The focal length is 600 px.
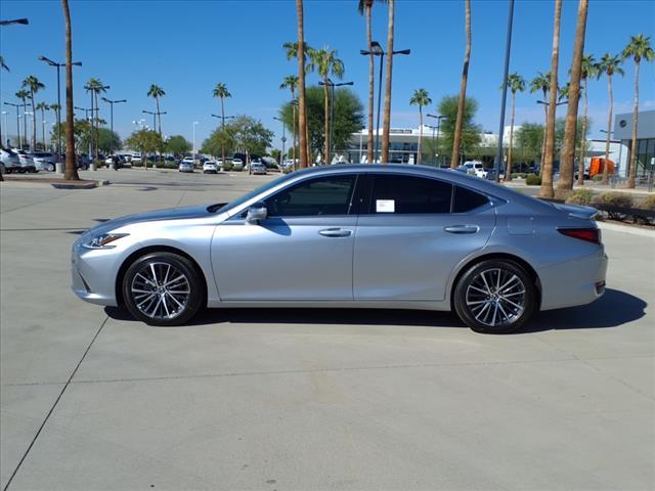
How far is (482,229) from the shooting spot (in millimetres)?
5555

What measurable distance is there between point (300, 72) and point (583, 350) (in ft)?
99.5

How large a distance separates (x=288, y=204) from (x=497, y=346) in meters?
2.31

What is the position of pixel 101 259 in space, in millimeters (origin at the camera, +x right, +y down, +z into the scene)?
(-2119, 130, 5641)

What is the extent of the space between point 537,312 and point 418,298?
67.0 inches

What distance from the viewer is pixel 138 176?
47219 millimetres

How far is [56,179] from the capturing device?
33094 mm

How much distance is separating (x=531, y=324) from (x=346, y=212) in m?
2.22

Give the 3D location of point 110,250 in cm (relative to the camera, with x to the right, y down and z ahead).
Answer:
(-204, 4, 564)

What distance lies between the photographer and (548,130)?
30.0 metres

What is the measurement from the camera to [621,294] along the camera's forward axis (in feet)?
24.6

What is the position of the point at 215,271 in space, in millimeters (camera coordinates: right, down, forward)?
(-1041, 242, 5578)

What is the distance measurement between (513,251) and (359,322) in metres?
1.61

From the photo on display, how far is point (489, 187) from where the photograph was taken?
577cm

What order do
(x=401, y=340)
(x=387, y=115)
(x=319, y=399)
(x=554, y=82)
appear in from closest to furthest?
(x=319, y=399)
(x=401, y=340)
(x=554, y=82)
(x=387, y=115)

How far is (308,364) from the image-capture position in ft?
15.7

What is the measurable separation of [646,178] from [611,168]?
1945 centimetres

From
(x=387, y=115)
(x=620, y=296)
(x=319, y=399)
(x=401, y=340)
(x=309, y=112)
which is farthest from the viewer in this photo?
(x=309, y=112)

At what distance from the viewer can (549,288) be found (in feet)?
18.4

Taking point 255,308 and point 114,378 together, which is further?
point 255,308

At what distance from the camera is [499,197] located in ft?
18.7

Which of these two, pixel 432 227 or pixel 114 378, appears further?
pixel 432 227

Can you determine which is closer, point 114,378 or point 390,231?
point 114,378
